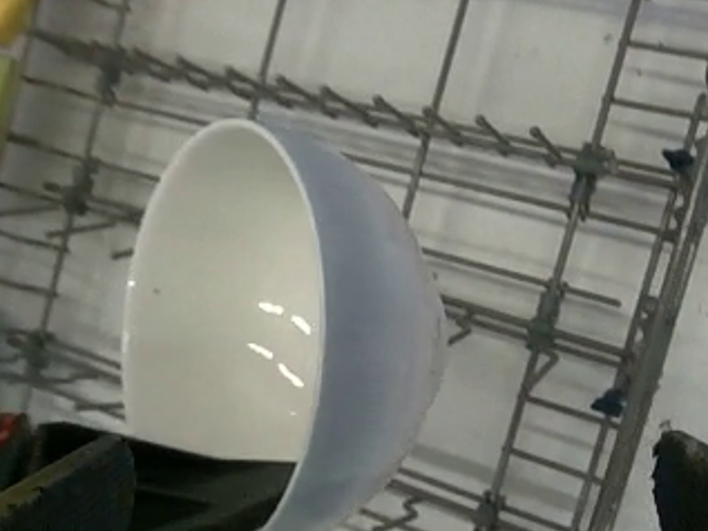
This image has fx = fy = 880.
[request] What is the depth value of pixel 581,159 in centimetres?
[reply] about 44.5 cm
[request] What is the depth value of the bowl @ 284,331 in centimetres?
[reply] about 27.1 cm
[request] What is the depth value of the rack @ 653,219 in centimetres?
[reply] about 45.5 cm
[request] What is the depth value of pixel 231,525 in centimetres?
[reply] about 23.0 cm
[request] What is the depth value of pixel 286,255 in centimetres?
[reply] about 26.5 cm
[request] What is the depth value of pixel 380,431 in centimetres?
[reply] about 20.5 cm
[request] Estimate, in the real 3D scene, the distance from the rack @ 653,219 to the bowl @ 284,331. Use centimetres.
[reply] about 25.9 cm
[request] What's the camera's distance to pixel 164,380 in centimetres?
[reply] about 26.7 cm
